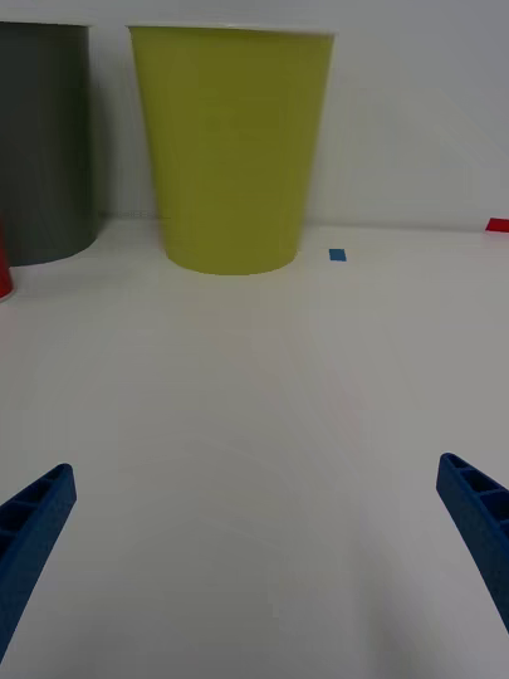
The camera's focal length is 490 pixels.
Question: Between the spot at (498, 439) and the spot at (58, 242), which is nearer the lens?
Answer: That would be the spot at (498, 439).

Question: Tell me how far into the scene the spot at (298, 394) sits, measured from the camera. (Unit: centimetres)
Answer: Its depth is about 36.2 cm.

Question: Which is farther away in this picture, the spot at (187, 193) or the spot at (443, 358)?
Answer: My answer is the spot at (187, 193).

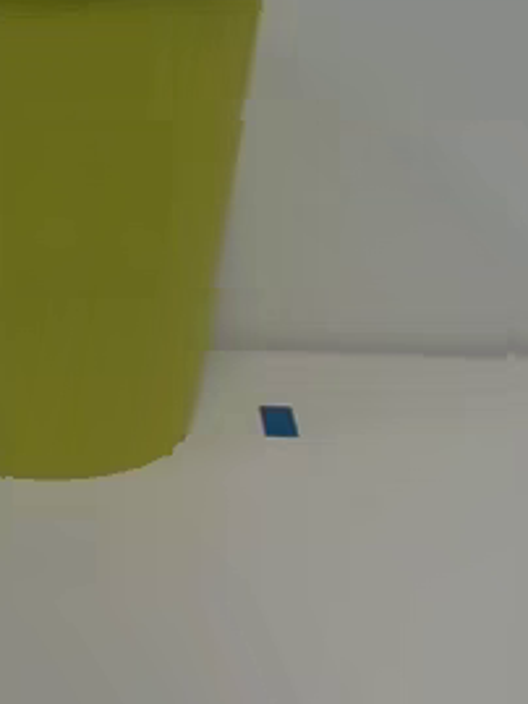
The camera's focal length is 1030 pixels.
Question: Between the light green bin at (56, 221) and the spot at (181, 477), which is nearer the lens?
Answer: That would be the light green bin at (56, 221).

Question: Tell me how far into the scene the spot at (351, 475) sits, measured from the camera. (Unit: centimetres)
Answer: Its depth is about 54.3 cm.

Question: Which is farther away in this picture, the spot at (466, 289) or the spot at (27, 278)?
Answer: My answer is the spot at (466, 289).

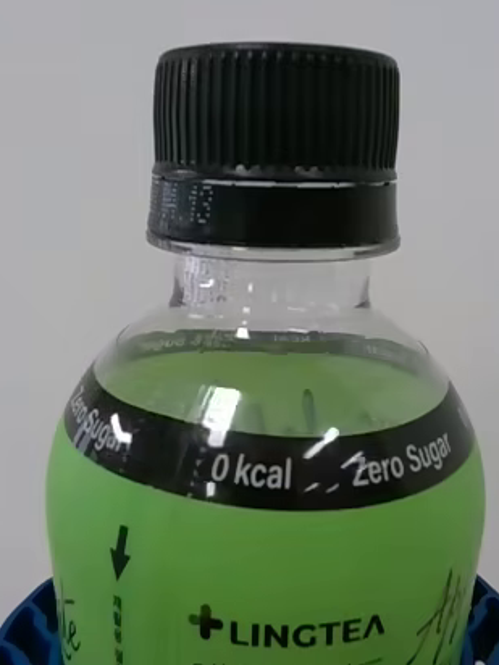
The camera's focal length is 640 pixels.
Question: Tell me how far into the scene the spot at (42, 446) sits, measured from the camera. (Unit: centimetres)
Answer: Its depth is about 39.4 cm.

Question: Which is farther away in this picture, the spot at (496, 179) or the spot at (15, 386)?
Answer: My answer is the spot at (15, 386).

